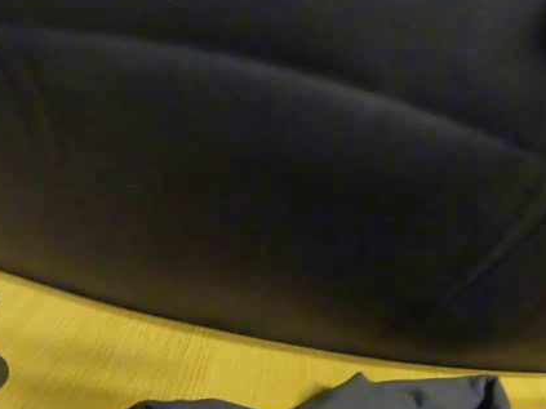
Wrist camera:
How far away from the viewer does point [84, 13] sit in cm? Round it. Digits only.
=> 16
Tell me: point [502, 214] or point [469, 310], which is nearer the camera?
=> point [502, 214]
Tell me the distance from the viewpoint to point [360, 208]. [cm] Round it. Digits only.
=> 22
What depth would a depth sensor at the camera report for point [57, 53] in cm? Round it. Digits only.
=> 17
Please report the distance between the lens and point [125, 71]. [cm] Round it. Digits only.
=> 18
What's the distance to point [436, 269] from the camera position in cm? Round it. Digits only.
=> 24
